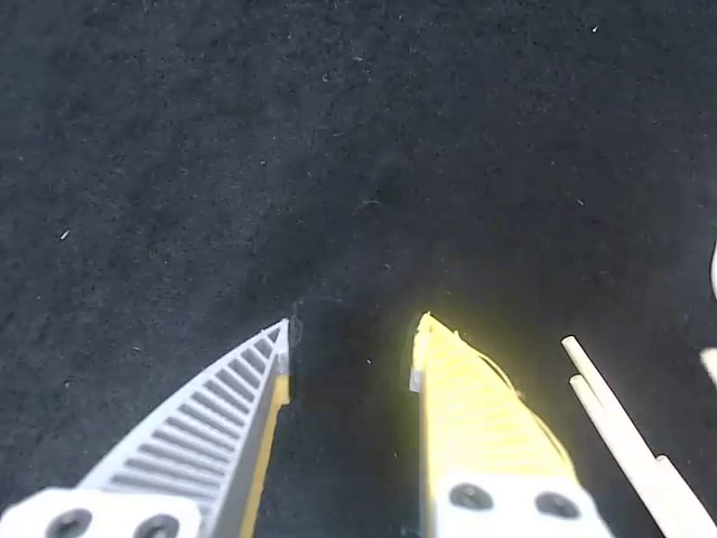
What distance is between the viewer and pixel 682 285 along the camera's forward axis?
174mm

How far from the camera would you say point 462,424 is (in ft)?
0.314

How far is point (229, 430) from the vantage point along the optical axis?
8.9 centimetres

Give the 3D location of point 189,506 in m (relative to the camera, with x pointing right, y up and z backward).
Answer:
(-0.021, -0.033, -0.068)

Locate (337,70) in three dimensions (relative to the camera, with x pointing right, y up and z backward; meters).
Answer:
(-0.003, 0.063, -0.166)

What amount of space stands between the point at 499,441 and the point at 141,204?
12.0 centimetres

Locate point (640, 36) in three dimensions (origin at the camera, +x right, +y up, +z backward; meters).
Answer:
(0.105, 0.080, -0.182)

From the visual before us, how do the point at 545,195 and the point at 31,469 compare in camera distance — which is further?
the point at 545,195

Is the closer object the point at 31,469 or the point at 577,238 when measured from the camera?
the point at 31,469

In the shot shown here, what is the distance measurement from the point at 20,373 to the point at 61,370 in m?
0.011

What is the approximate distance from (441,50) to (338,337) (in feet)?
0.333

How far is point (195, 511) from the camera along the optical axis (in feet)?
0.221

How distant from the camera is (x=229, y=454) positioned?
3.29 inches

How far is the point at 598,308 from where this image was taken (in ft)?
0.556

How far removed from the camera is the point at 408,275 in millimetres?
163

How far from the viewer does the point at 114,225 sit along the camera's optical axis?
0.501 feet

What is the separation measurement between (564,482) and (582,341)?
0.325 feet

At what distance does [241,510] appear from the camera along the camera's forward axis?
83mm

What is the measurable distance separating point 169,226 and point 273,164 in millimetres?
37

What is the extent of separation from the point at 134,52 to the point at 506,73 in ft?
0.397
